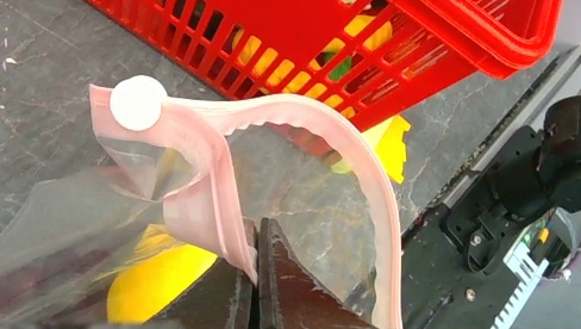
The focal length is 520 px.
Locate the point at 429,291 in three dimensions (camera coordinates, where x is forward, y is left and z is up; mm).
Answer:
(482, -128, -118)

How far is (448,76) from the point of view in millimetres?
313

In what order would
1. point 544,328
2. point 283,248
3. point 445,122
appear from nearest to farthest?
1. point 283,248
2. point 544,328
3. point 445,122

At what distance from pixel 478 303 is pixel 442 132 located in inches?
7.14

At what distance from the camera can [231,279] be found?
0.100 meters

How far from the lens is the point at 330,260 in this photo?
455 millimetres

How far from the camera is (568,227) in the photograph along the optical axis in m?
0.591

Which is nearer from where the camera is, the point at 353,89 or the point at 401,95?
the point at 401,95

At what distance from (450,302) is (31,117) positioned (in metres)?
0.399

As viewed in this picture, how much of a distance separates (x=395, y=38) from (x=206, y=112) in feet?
0.589

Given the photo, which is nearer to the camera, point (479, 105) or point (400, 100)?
point (400, 100)

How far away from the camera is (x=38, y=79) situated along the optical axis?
406 mm

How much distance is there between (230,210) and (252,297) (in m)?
0.042

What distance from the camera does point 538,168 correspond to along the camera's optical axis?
486 mm

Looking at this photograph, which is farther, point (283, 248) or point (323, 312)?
point (283, 248)

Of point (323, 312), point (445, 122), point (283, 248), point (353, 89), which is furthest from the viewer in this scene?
point (445, 122)

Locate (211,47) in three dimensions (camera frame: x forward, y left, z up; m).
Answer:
(0.403, 0.063, 0.092)

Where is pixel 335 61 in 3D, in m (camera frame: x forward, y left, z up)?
(0.345, -0.029, 0.069)

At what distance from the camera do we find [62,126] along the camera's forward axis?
1.315ft

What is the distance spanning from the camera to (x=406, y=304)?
46.8cm

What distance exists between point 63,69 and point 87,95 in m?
0.030

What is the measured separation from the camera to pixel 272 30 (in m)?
0.351

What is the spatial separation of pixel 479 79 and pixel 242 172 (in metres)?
0.337
